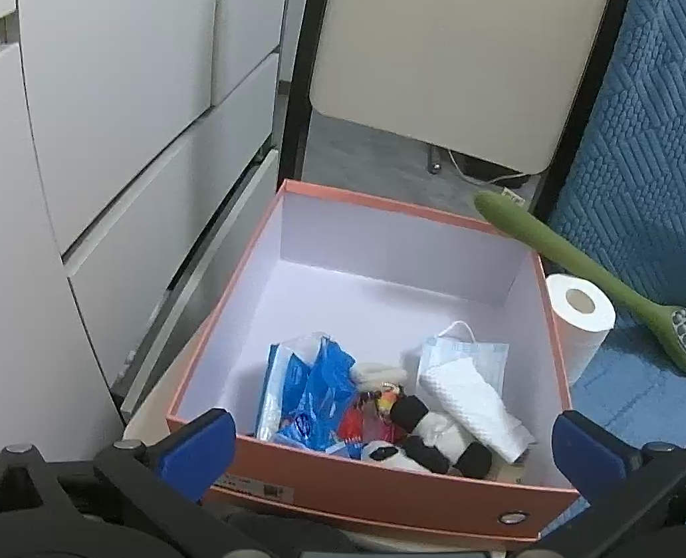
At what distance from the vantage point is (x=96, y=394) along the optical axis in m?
0.532

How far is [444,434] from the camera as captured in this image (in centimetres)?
41.0

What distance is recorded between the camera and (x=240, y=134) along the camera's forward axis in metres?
0.870

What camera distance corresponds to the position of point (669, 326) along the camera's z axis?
1.861 ft

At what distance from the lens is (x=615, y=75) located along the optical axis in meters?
0.438

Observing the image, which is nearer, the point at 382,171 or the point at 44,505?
the point at 44,505

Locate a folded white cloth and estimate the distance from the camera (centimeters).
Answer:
[476,406], 43.0 centimeters

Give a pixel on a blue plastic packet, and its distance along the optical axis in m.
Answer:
(306, 397), 0.420 m

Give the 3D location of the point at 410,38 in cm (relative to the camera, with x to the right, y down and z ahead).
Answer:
(7.0, -27.0, 51.0)

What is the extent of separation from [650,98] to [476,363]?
35.2 centimetres

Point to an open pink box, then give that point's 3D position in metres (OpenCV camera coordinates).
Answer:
(396,500), at (0.036, 0.161, 0.337)

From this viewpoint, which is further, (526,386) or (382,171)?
(382,171)

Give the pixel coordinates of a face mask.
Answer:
(466,350)

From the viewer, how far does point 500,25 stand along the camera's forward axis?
0.471 metres

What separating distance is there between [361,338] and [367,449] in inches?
7.12

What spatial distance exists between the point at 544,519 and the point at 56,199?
491 millimetres

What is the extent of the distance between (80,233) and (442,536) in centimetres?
43.4

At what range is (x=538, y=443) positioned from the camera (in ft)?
1.339

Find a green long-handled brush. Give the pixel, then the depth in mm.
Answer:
[603, 280], 547 mm

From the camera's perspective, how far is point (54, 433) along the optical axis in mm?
444

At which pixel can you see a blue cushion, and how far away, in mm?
(662, 386), 564 mm

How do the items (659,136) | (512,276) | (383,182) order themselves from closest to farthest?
(659,136)
(512,276)
(383,182)

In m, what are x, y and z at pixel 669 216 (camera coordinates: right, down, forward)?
(0.398, -0.082, 0.517)
